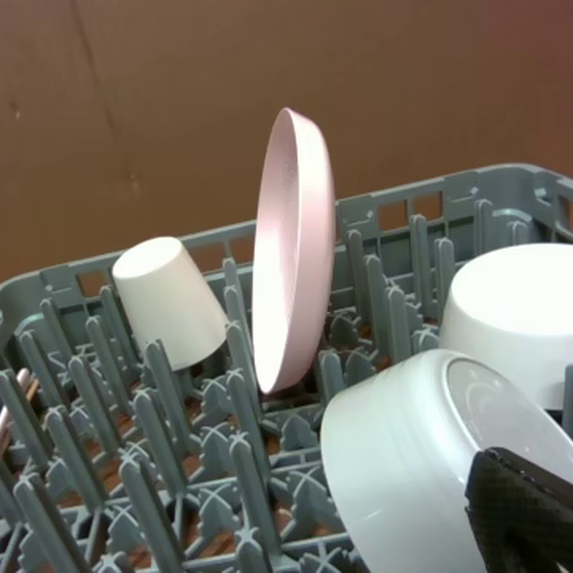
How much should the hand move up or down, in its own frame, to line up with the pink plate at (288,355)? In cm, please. Go 7.8 cm down.
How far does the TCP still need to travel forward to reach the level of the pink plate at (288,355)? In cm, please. I'd say 16.4 cm.
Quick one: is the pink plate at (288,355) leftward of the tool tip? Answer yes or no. no
